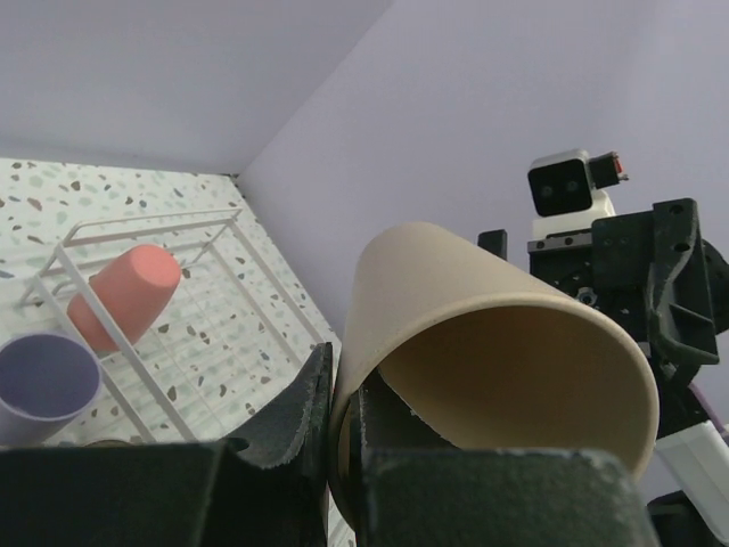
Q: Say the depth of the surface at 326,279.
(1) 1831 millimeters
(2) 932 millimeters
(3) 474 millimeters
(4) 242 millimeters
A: 2
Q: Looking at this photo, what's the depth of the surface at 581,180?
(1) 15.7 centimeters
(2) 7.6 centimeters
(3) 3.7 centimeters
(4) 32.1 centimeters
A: 4
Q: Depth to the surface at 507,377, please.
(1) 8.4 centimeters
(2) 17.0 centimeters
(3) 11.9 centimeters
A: 2
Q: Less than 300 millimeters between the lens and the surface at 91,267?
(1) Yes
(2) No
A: 2
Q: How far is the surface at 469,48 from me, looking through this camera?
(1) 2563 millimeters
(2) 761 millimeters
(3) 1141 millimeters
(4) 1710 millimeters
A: 2
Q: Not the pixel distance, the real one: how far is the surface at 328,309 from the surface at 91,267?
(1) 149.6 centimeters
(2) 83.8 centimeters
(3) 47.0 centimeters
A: 3
